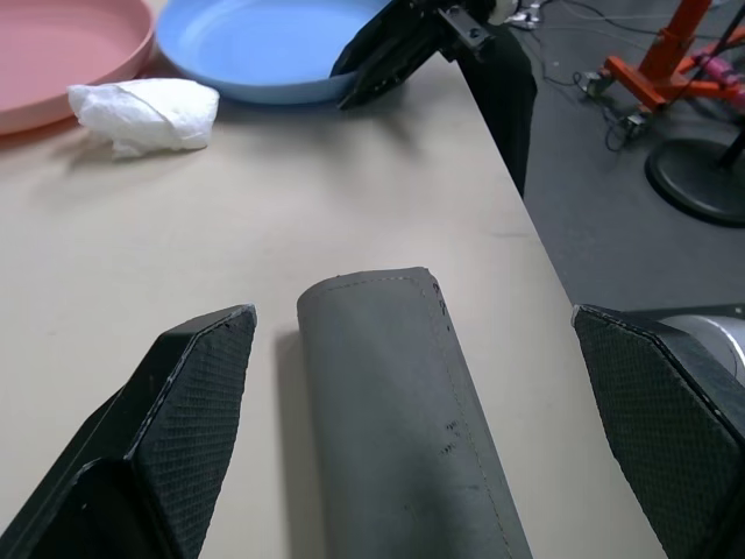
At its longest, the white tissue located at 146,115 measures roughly 2.9 in.
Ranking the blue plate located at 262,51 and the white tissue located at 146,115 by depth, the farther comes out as the blue plate.
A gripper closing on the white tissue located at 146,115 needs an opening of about 1.6 in.
